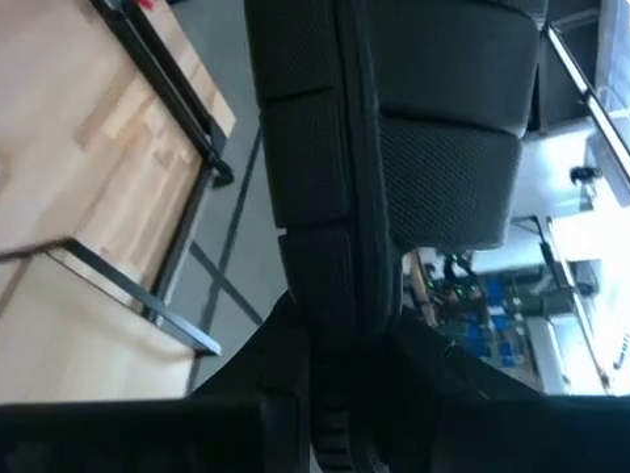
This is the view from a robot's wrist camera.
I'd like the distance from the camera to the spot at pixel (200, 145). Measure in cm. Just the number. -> 78.0
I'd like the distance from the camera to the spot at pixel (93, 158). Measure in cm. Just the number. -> 55.5
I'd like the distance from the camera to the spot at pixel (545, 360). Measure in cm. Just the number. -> 448.6
